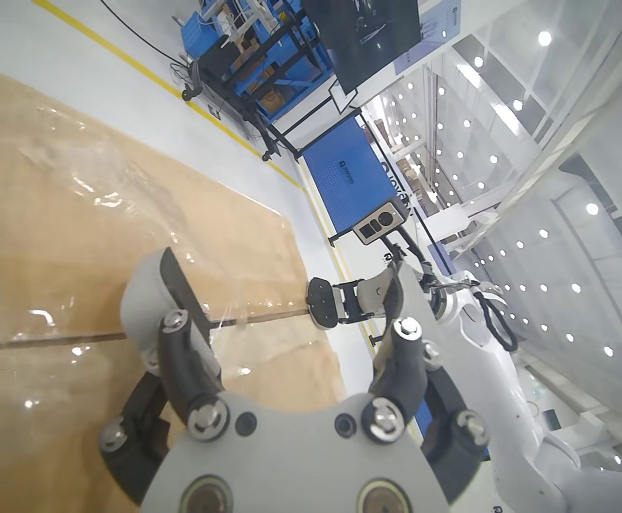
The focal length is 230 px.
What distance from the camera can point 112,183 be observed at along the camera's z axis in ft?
0.383

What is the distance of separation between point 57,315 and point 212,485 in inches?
3.20

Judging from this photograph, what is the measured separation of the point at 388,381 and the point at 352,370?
2440 mm

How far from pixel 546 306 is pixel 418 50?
5.585 meters

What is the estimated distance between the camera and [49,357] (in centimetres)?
7.2

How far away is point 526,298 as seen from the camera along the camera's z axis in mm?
5027

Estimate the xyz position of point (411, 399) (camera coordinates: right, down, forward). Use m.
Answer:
(0.033, 0.040, 0.065)

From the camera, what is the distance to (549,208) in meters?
3.694

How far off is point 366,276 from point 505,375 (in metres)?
2.667

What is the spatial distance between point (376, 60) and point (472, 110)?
3054 mm

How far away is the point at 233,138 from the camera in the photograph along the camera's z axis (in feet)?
6.838

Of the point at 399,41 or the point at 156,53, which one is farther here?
the point at 399,41

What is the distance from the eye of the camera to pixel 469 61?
3.532 metres

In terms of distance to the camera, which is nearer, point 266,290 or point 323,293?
point 266,290

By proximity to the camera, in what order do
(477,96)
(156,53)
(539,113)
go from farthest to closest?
(477,96) > (539,113) > (156,53)

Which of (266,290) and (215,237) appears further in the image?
(266,290)

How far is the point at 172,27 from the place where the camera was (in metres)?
2.007

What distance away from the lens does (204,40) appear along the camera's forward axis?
202.8 cm

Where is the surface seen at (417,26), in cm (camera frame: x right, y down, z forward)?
(106.2, -207.2, 188.9)

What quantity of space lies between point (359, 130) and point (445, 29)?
140.8 cm

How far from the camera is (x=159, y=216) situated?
13.5 centimetres

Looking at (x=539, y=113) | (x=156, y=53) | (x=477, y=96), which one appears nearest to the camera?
(x=156, y=53)

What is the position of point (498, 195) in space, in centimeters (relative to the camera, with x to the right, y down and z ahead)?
(384.1, -124.7, 425.2)
